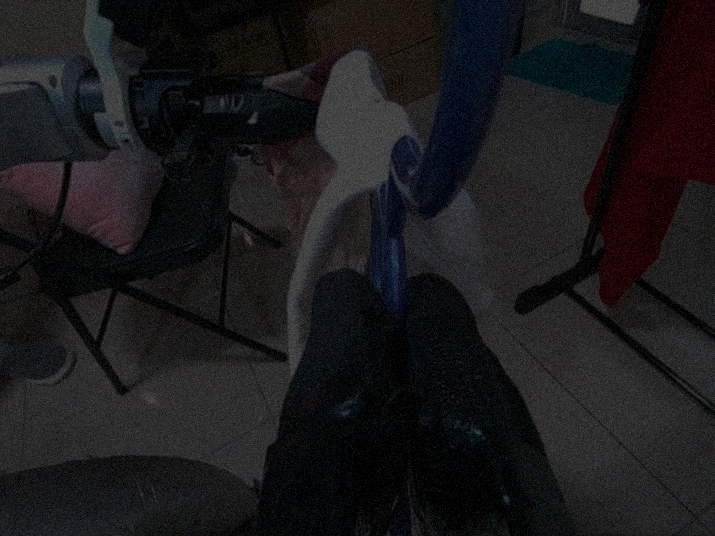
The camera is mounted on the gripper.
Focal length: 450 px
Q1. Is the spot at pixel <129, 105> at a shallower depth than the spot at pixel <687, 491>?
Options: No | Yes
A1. Yes

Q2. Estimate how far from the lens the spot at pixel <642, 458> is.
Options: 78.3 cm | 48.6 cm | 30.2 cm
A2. 78.3 cm

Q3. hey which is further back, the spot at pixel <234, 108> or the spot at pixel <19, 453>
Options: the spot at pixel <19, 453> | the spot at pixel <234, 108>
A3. the spot at pixel <19, 453>

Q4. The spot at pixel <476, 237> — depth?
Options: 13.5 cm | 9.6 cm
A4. 13.5 cm

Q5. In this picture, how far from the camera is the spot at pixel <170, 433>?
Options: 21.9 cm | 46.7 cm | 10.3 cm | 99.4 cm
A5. 99.4 cm

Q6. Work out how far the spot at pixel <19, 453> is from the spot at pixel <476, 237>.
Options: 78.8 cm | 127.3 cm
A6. 127.3 cm

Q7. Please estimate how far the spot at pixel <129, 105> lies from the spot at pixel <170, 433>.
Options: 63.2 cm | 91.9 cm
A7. 91.9 cm

